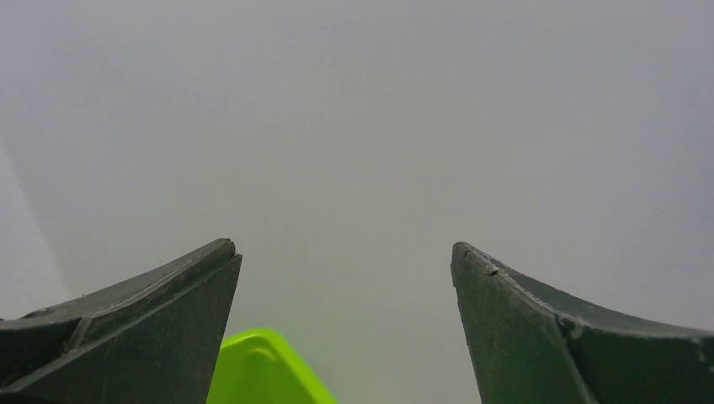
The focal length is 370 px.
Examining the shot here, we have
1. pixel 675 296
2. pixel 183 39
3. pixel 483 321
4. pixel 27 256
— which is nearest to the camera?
pixel 483 321

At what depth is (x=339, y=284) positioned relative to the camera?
1.866 feet

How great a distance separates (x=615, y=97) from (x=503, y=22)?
187 mm

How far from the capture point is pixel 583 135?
0.50 meters

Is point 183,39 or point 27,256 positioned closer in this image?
point 183,39

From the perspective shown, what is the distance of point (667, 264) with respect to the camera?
1.897 feet

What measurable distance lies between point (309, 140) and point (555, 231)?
393 millimetres

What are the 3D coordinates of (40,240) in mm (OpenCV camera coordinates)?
(-445, 48, 510)

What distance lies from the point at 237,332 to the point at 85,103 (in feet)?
1.29

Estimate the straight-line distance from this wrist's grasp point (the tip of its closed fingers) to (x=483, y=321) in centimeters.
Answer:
6.2

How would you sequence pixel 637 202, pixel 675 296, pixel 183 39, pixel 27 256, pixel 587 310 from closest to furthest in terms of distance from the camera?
pixel 587 310, pixel 183 39, pixel 27 256, pixel 637 202, pixel 675 296

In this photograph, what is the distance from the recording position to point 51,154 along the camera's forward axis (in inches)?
19.14

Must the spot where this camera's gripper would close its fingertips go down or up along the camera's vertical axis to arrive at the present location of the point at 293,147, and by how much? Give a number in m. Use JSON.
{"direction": "up", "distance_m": 0.097}

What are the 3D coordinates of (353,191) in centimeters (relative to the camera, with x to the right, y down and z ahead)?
(-0.2, -2.2, 52.2)

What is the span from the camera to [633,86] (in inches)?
18.90

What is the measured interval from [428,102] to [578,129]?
21.4 cm

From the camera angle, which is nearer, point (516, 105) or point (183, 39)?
point (183, 39)

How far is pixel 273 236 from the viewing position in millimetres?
540

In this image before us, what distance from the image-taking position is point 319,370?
621mm

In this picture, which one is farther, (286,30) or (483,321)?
(286,30)

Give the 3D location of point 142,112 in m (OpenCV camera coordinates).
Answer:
(-0.279, -0.124, 0.475)

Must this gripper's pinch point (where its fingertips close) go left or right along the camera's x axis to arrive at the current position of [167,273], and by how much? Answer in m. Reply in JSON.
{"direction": "left", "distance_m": 0.048}

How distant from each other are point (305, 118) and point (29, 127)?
36.3 cm

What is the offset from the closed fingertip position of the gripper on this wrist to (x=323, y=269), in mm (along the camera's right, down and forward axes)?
(-43, 80, 411)

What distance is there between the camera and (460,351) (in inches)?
24.38

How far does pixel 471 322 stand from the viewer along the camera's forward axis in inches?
4.80

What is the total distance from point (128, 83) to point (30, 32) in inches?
4.73
